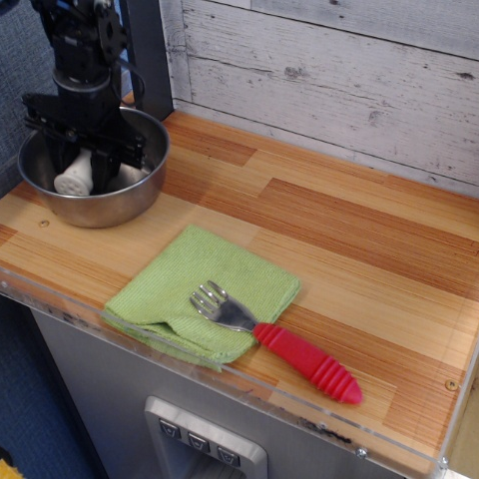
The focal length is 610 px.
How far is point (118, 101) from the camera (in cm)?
49.0
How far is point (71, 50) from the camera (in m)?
0.41
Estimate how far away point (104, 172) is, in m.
0.49
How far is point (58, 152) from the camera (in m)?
0.49
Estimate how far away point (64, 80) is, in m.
0.43
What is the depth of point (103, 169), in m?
0.49
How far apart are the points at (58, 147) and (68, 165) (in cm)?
3.4
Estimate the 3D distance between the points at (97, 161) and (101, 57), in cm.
9.0
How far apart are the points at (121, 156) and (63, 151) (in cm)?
5.3
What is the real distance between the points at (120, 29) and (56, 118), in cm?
9.3
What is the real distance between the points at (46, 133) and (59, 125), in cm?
1.2
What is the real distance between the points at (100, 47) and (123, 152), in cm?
9.2
